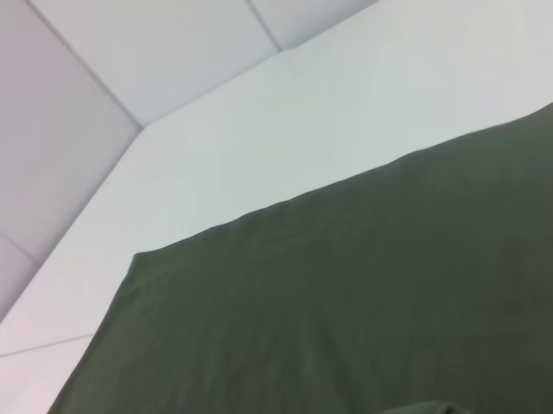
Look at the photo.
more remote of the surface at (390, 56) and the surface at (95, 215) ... the surface at (95, 215)
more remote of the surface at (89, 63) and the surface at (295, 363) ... the surface at (89, 63)
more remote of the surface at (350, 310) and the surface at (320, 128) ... the surface at (320, 128)
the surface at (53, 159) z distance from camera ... 101.1 cm
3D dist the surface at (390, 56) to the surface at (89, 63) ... 69.8 cm
